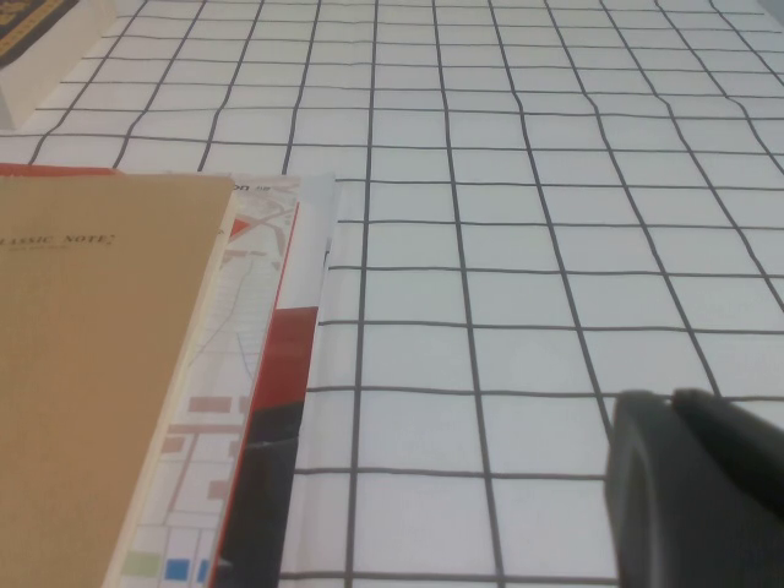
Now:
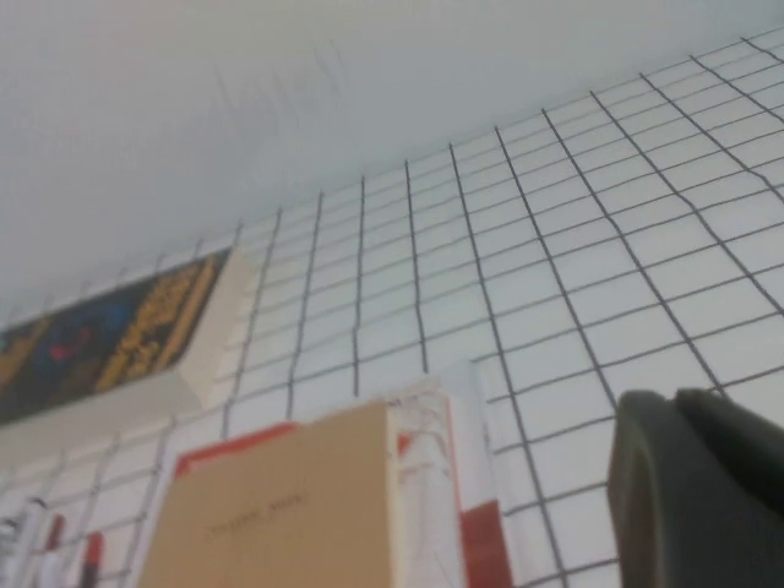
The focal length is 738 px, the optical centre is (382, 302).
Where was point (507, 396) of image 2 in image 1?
[361, 222]
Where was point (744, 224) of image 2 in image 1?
[635, 141]
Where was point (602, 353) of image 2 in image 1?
[465, 212]
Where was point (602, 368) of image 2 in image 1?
[461, 224]
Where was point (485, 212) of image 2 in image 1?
[395, 47]
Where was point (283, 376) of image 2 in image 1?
[121, 129]
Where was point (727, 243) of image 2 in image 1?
[614, 152]
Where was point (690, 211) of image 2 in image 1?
[592, 112]
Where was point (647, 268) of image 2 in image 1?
[534, 151]
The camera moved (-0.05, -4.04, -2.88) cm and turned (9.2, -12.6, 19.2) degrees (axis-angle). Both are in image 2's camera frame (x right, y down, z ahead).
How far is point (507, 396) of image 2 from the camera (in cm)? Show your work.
Same point in image 1: (361, 222)
Lens distortion: small
Corrected for the turn = (361, 222) rotated by (-9.2, 12.6, -19.2) degrees = (516, 323)
Shift in y = 323 - 396 = -73 px
Pixels from centre = 323 - 302 = 21 px
Depth = (focal length * move down - pixels from centre * move ahead) / shift = (738 * (-4.04) - 21 * (-2.88)) / (-73) = (-2981.52 - (-60.48)) / (-73) = -2921.04 / (-73) = 40.0 cm
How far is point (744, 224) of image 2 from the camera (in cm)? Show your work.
Same point in image 1: (635, 141)
Lens distortion: small
Corrected for the turn = (635, 141) rotated by (-9.2, 12.6, -19.2) degrees = (765, 144)
Shift in y = 144 - 224 = -80 px
Pixels from centre = 144 - 302 = -158 px
Depth = (focal length * move down - pixels from centre * move ahead) / shift = (738 * (-4.04) - (-158) * (-2.88)) / (-80) = (-2981.52 - 455.04) / (-80) = -3436.56 / (-80) = 43.0 cm
